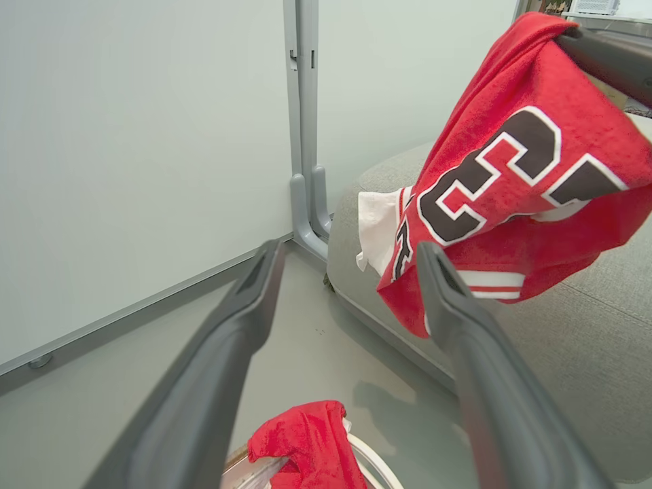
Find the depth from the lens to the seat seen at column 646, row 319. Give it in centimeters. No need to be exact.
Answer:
31 centimeters
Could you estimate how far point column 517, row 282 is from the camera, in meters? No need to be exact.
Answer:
0.21 meters
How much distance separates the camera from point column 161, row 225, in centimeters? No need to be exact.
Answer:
66 centimeters
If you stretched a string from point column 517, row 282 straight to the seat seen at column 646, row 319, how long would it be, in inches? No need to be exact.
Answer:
9 inches
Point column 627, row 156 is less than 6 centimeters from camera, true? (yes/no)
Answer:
no
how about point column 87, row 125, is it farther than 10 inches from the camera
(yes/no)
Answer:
yes
